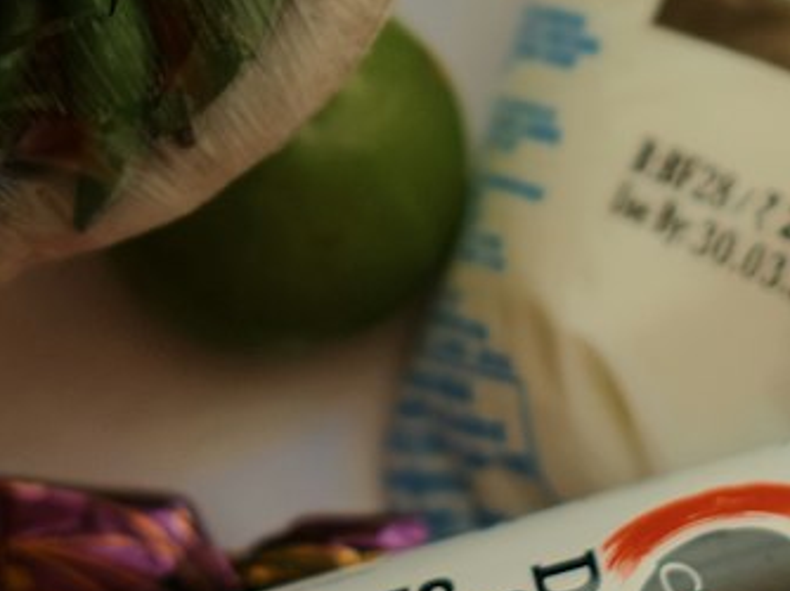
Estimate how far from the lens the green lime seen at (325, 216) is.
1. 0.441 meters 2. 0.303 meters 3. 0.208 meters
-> 1
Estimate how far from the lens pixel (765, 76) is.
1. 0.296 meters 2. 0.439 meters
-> 2
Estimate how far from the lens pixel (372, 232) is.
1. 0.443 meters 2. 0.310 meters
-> 1
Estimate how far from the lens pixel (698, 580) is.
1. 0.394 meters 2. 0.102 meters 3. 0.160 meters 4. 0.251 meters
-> 1
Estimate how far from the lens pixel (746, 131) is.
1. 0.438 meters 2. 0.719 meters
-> 1
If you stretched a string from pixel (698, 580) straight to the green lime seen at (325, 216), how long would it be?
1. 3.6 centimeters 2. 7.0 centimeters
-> 2
